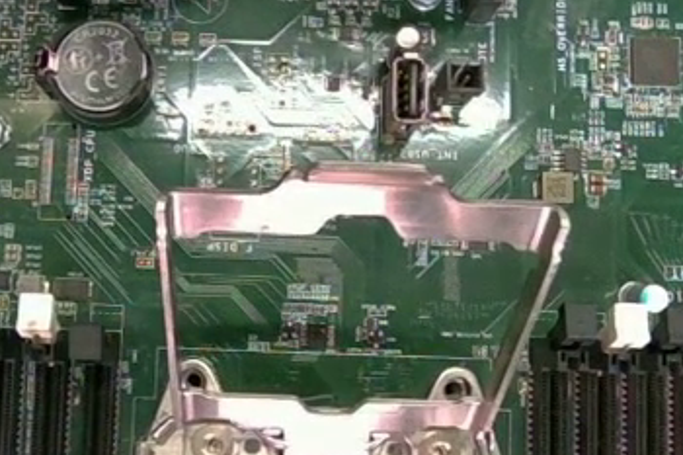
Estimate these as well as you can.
Q: Determine the physical width of the chip at 654,55. Measure in mm. No need to be exact. Format: JSON
A: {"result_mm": 11}
Q: Estimate the distance between the camera and the chip at 654,55. Measure in mm. No need to be exact. Format: JSON
A: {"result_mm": 172}
